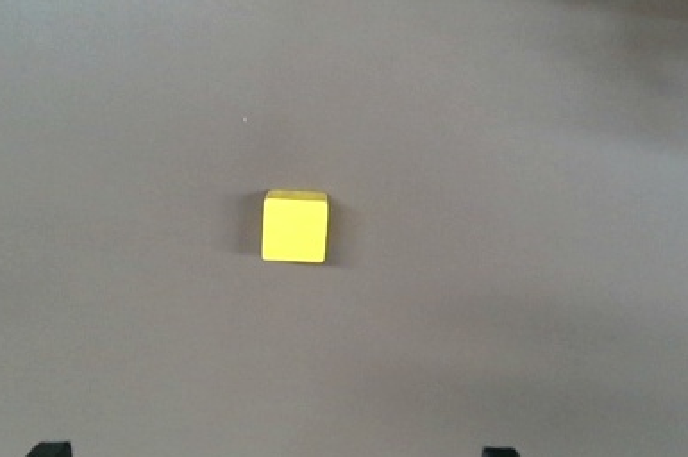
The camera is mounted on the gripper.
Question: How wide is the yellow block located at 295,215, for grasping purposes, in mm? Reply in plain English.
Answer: The real-world width of the yellow block located at 295,215 is close to 48mm.

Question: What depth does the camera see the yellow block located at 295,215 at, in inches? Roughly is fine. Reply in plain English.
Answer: Measured from the camera, the yellow block located at 295,215 is 21in away.

